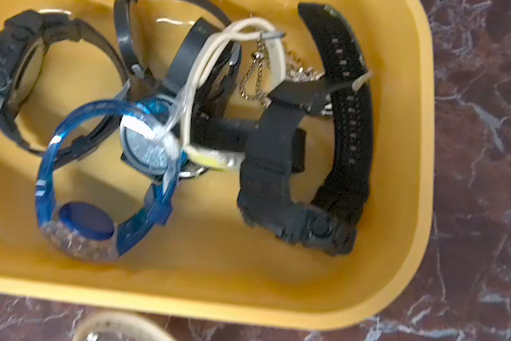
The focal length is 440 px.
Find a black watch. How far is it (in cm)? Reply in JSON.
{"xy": [318, 224], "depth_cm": 19.1}
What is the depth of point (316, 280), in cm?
23.3
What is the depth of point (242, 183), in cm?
20.5
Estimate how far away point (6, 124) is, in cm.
21.9
